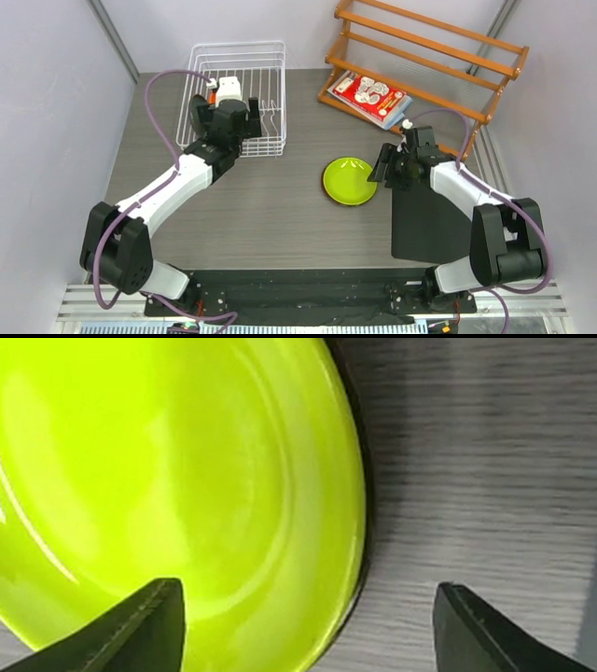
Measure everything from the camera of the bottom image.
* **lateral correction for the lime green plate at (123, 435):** left
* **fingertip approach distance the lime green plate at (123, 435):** 0.060 m
